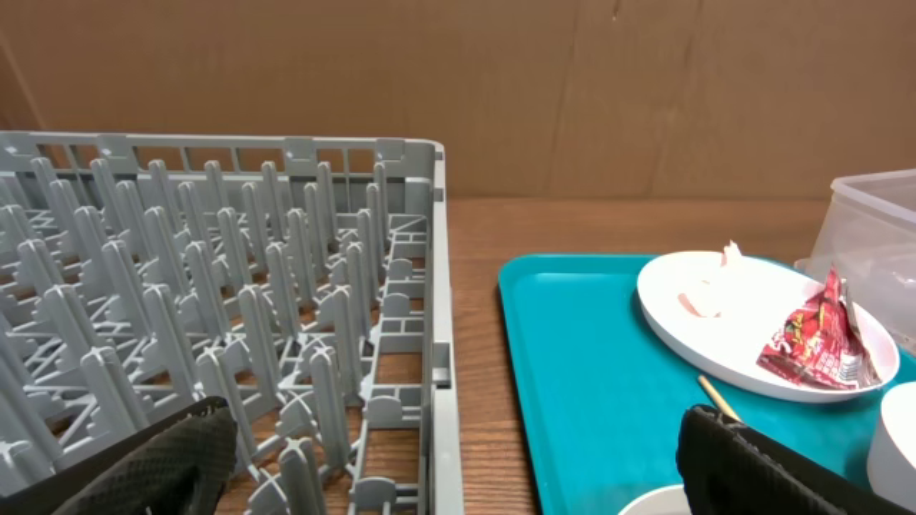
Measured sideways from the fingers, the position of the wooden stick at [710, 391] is 17 centimetres to the right.
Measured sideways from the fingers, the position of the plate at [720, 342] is 21 centimetres to the right.
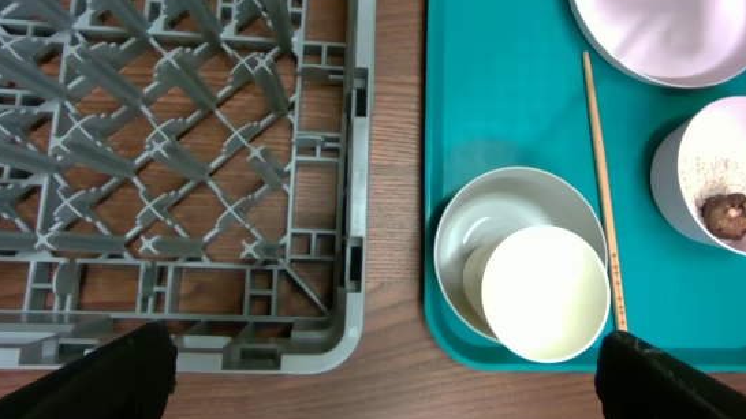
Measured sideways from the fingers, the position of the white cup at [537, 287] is 9 centimetres to the right.
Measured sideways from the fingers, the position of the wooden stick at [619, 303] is 18 centimetres to the right.
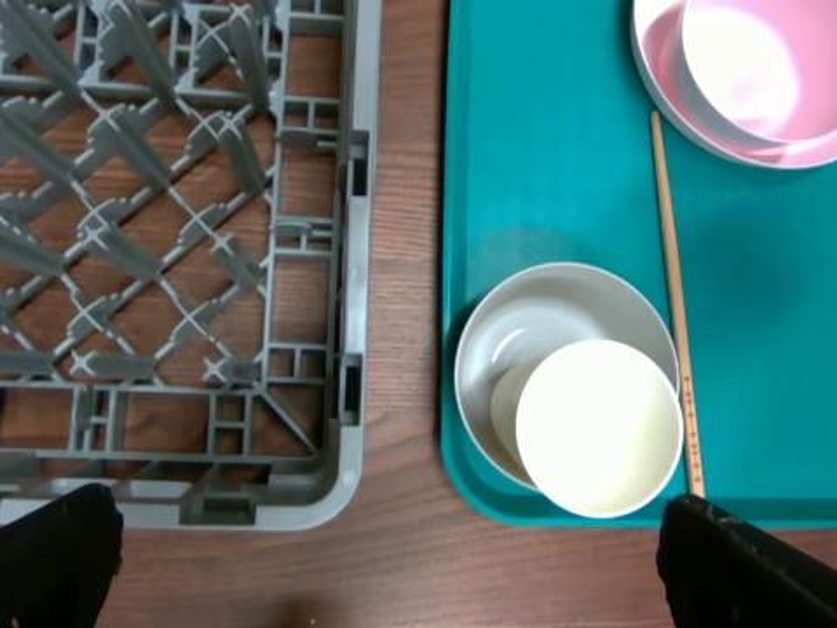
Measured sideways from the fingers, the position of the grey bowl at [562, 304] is 10 centimetres to the right.
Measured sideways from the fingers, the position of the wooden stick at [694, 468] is 18 centimetres to the right.
